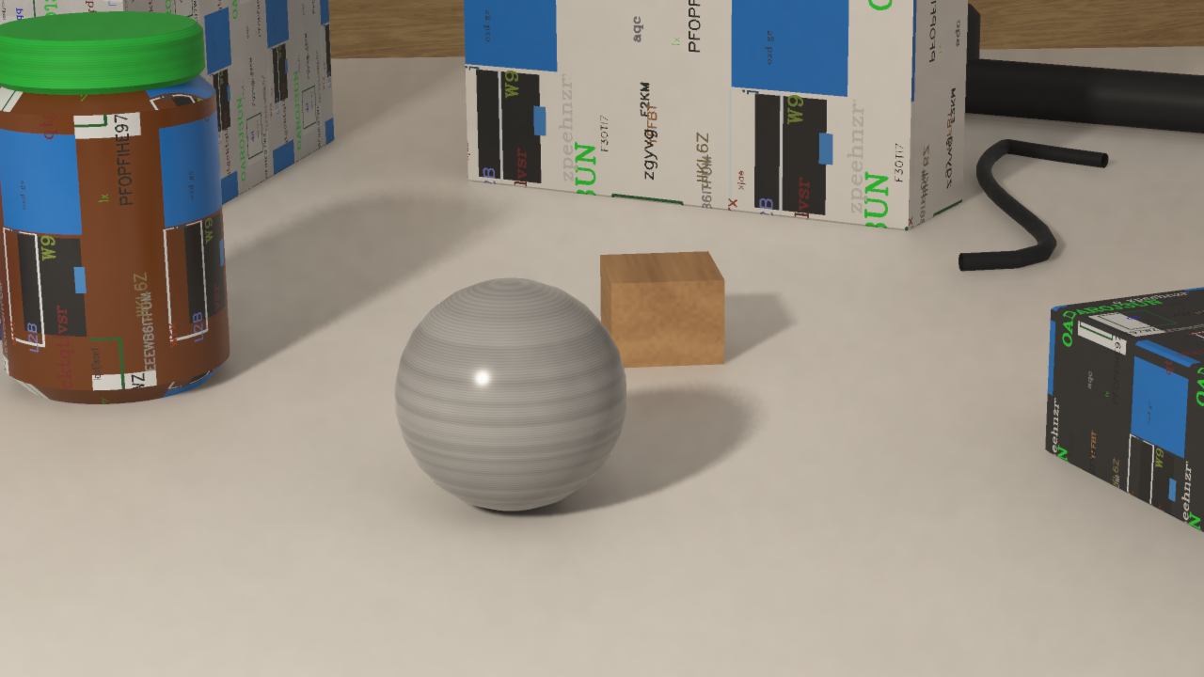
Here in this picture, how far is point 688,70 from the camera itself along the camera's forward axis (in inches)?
36.46

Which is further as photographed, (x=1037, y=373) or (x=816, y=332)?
(x=816, y=332)

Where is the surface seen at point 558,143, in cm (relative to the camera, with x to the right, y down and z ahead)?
(-1.7, -7.7, 96.3)

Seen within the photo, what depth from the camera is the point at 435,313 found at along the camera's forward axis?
597 mm

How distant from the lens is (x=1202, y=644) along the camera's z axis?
0.524m

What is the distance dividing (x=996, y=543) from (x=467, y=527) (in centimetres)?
12.8

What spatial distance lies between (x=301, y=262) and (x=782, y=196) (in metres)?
0.185

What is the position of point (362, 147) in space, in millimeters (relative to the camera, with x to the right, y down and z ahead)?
(-104, -83, 1061)

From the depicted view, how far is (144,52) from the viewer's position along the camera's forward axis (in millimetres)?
676

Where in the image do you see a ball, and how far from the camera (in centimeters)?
[511, 394], 57.8 centimeters

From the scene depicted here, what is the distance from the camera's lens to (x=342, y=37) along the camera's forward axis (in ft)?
12.727

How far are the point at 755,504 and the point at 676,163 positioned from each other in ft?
1.127

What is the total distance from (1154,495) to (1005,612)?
0.082m

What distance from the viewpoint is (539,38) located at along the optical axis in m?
0.956

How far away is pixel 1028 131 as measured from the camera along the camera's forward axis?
1078 millimetres

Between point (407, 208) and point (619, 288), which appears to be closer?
point (619, 288)

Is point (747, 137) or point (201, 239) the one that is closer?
point (201, 239)

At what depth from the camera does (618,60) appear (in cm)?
94.0
